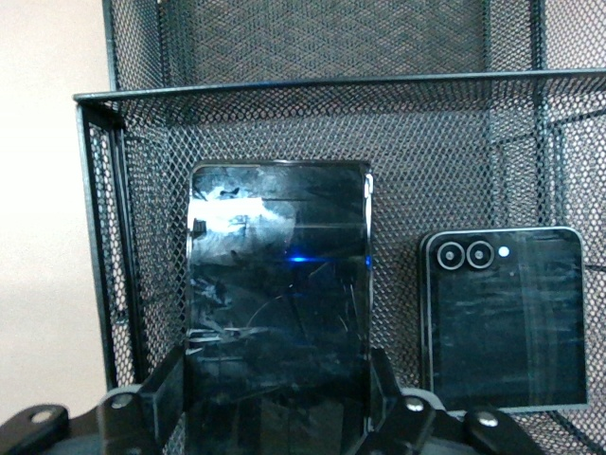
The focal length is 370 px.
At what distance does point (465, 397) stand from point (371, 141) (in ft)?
0.64

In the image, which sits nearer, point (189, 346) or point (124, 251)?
point (189, 346)

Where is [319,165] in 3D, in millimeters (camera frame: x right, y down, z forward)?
(5, -24, 139)

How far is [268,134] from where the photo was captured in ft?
0.87

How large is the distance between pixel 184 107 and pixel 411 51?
218mm

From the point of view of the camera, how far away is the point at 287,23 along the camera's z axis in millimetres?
286

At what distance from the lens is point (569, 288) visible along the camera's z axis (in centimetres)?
15.8

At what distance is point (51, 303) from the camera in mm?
291

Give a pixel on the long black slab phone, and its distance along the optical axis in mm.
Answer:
[276,304], 136 mm

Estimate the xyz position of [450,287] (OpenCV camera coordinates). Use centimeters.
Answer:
(6.3, 2.5, 15.8)

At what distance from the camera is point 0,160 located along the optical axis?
0.28 m

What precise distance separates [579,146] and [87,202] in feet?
0.82

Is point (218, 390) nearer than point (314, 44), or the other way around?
point (218, 390)

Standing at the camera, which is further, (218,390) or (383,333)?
(383,333)

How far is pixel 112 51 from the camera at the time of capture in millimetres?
164

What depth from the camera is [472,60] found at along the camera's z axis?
29.5 cm

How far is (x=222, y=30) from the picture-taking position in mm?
283

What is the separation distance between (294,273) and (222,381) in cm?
4.8
